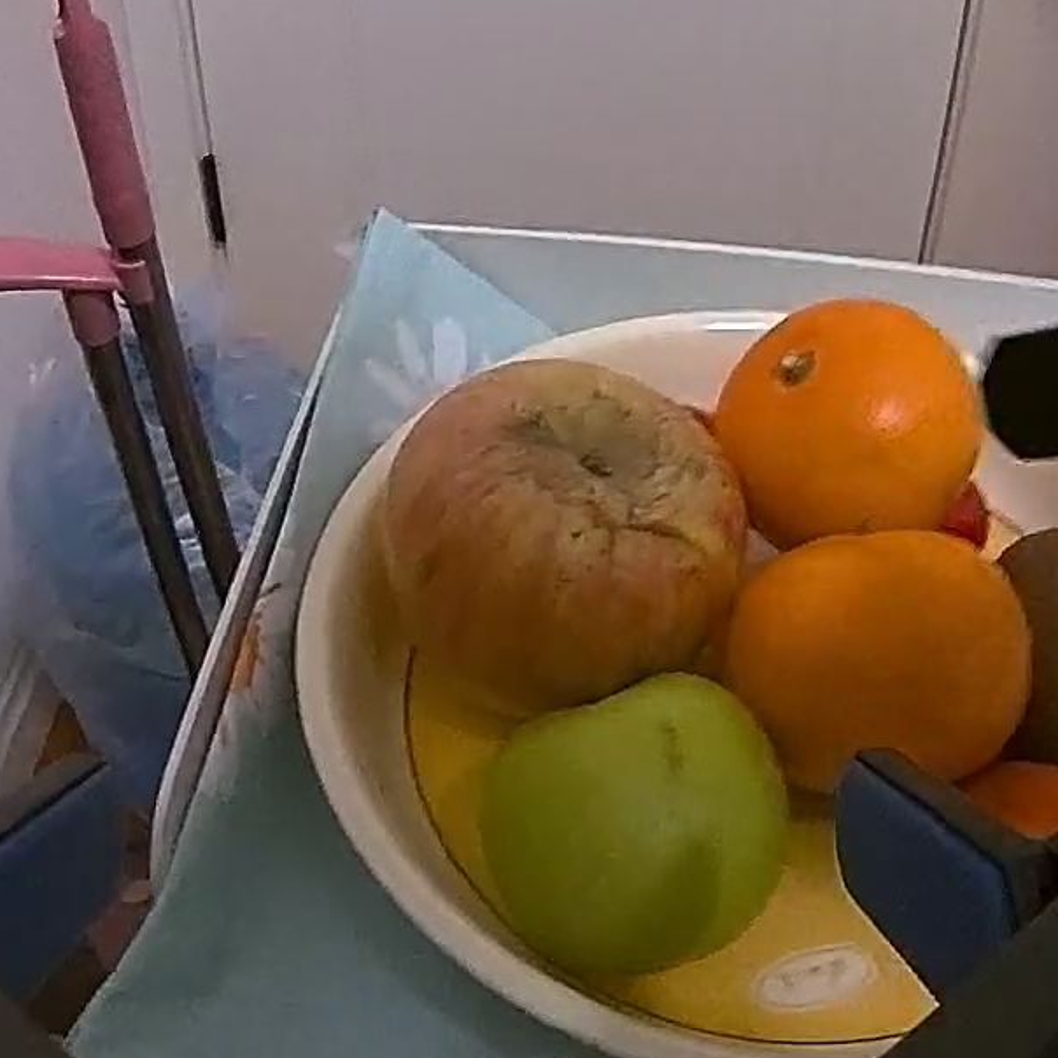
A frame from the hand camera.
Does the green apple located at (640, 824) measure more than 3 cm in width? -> yes
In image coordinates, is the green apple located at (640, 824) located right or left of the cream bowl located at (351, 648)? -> right
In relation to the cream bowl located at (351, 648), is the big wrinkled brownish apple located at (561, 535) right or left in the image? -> right
